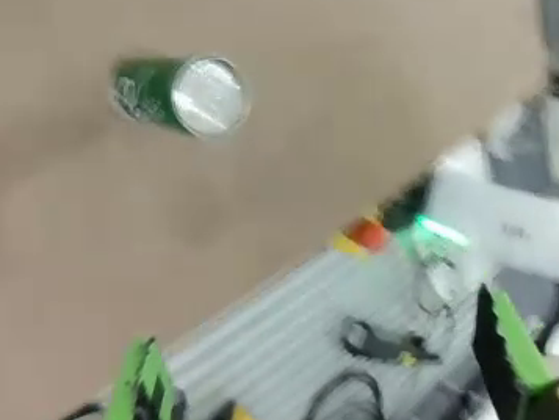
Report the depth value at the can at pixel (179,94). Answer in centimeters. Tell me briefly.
The depth of the can at pixel (179,94) is 34.0 centimeters.

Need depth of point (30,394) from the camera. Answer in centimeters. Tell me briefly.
In this image, the depth of point (30,394) is roughly 44.6 centimeters.

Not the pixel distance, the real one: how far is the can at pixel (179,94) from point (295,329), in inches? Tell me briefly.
Going straight from the can at pixel (179,94) to point (295,329) covers 21.1 inches.

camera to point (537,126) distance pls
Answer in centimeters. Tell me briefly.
Looking through the camera, point (537,126) is about 279.3 centimeters away.

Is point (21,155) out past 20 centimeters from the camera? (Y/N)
Y

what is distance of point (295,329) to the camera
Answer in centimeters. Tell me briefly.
Seen from the camera, point (295,329) lies at a depth of 80.9 centimeters.

